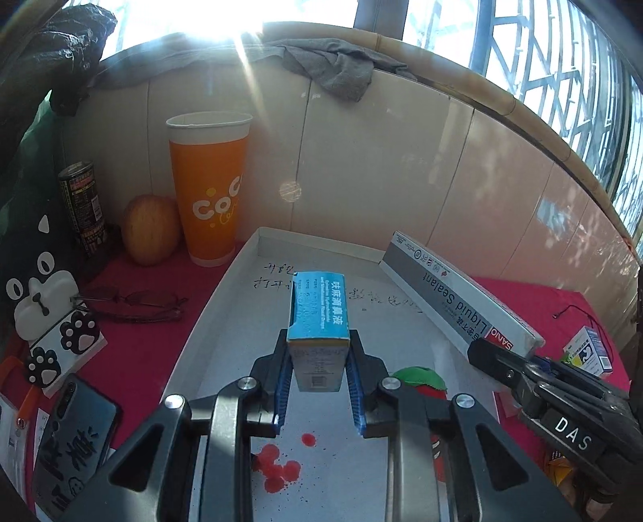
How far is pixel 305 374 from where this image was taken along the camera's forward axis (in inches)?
4.34

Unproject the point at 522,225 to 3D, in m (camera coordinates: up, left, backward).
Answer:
(0.080, -0.350, -0.312)

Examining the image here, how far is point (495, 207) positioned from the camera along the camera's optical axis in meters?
0.294

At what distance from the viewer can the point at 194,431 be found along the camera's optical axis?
64mm

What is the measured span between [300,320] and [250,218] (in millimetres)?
237

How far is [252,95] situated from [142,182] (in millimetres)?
186

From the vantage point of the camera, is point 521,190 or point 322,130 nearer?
point 322,130

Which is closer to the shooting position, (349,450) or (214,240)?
(349,450)

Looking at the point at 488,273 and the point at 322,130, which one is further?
the point at 488,273

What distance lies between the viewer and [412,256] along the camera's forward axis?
0.211m

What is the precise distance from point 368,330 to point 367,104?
0.243m

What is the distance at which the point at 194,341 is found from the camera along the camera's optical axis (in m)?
0.167

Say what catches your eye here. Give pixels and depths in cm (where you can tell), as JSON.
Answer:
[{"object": "small blue nose-drop box", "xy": [320, 321], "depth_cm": 9.7}, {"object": "white tray", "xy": [225, 305], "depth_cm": 21.8}, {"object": "grey rag", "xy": [334, 70], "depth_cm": 18.5}, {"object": "orange CoCo cup", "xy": [209, 193], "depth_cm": 21.0}, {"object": "dark can", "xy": [82, 205]}, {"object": "apple", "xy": [150, 230], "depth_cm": 22.2}]

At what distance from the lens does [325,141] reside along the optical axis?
24.7cm

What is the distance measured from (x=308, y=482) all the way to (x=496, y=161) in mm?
412

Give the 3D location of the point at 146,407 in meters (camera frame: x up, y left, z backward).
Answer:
(-0.110, 0.139, -0.142)

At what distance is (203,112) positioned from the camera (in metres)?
0.209

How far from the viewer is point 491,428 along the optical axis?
0.161 ft
